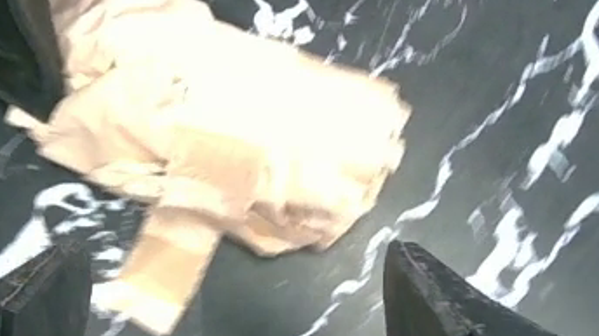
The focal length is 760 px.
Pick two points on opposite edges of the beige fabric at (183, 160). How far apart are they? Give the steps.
True span ≈ 11.5 cm
Edges: (119, 309), (240, 30)
Span in the image = √((240 - 119)² + (309 - 30)²) = 304 px
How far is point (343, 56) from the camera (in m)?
0.301
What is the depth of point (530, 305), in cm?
28.3
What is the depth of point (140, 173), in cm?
25.8
